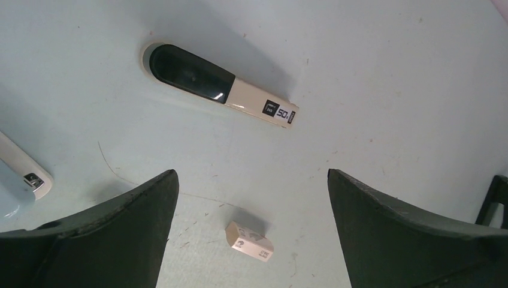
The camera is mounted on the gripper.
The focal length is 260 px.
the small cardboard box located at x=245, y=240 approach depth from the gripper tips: 1.7cm
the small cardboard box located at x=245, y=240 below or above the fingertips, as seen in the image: below
